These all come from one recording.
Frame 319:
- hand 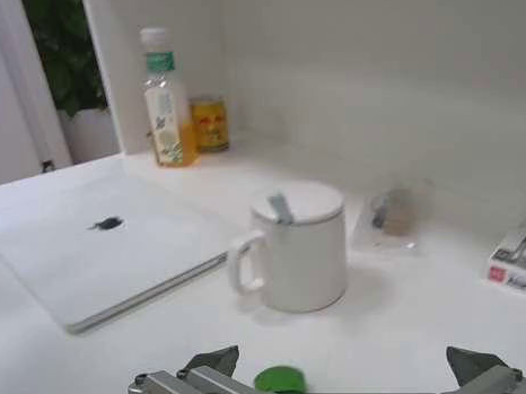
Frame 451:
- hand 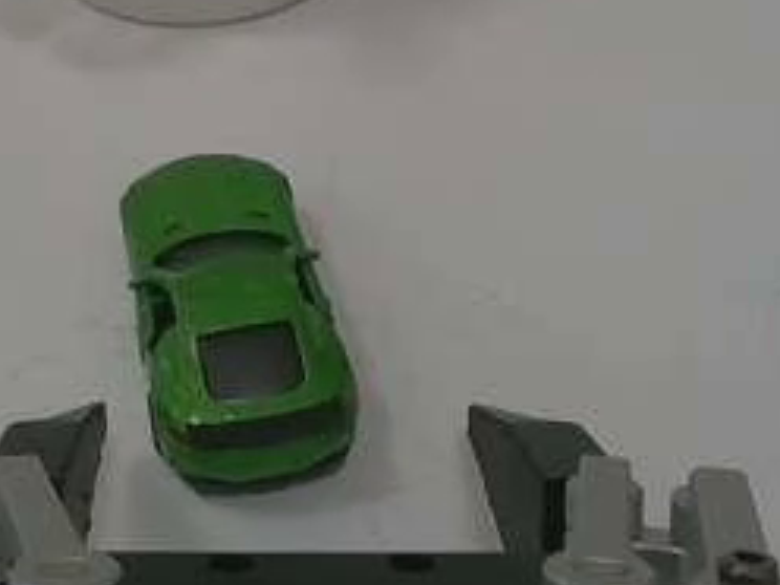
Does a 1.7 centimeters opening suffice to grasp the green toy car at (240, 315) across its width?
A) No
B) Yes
A) No
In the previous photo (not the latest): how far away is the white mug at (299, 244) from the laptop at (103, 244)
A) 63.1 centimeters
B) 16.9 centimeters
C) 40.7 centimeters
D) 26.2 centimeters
D) 26.2 centimeters
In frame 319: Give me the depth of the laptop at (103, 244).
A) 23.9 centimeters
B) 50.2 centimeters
B) 50.2 centimeters
